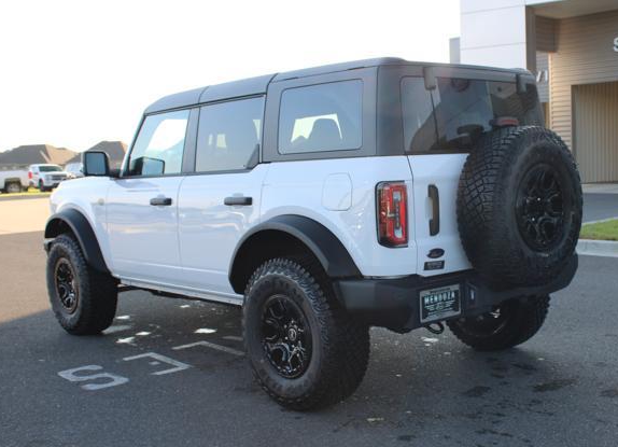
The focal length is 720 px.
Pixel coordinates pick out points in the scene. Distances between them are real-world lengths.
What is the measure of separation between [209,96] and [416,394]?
2.55 metres

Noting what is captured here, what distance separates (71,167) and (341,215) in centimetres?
5899

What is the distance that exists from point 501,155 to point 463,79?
671 millimetres

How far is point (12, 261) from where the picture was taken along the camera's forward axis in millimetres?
11810

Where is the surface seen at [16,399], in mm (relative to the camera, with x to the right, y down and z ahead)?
(-1900, 1141, 4701)

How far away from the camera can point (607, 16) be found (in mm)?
24016

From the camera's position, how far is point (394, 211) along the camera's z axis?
12.8 feet

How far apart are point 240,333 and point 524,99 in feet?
10.2

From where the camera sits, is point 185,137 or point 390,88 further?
point 185,137

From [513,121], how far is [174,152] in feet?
8.33

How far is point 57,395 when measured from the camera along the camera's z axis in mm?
4751

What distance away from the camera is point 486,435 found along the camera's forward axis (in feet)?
12.5

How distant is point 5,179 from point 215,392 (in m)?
39.2

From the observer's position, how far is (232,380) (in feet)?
16.3

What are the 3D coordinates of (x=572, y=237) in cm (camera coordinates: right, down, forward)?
(160, 9, 436)

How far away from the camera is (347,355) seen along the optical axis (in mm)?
4072

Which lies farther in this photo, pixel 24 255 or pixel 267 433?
pixel 24 255

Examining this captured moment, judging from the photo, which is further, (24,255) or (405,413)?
(24,255)

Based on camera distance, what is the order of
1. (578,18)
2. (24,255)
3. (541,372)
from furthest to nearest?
(578,18) → (24,255) → (541,372)

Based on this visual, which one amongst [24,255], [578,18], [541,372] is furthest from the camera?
[578,18]

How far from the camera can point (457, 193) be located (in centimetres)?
415

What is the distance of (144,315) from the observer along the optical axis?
23.9 ft

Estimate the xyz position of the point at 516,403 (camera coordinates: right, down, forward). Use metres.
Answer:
(1.25, 1.08, 4.30)
